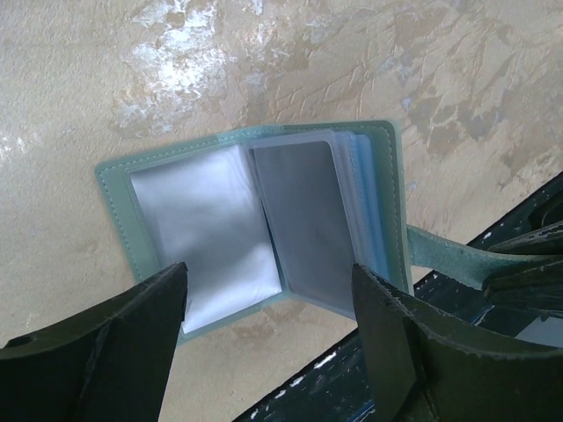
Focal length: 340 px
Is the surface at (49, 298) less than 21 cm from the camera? Yes.
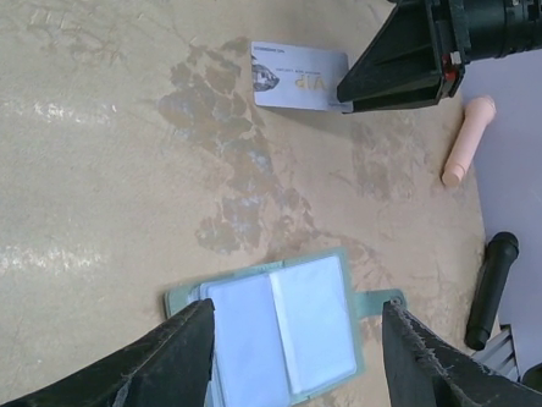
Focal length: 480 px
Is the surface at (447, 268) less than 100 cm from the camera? Yes.
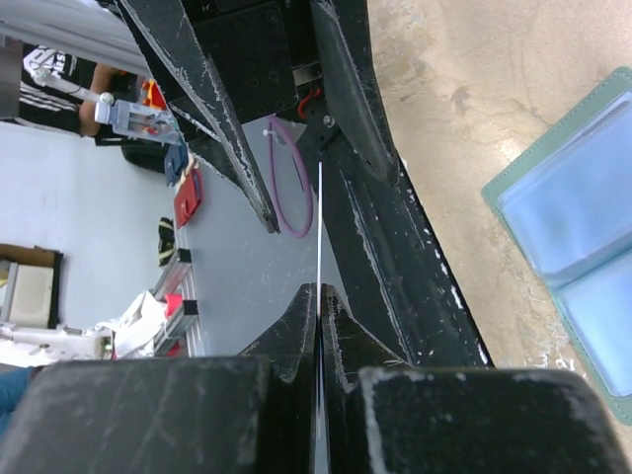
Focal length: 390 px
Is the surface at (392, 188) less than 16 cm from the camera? No.
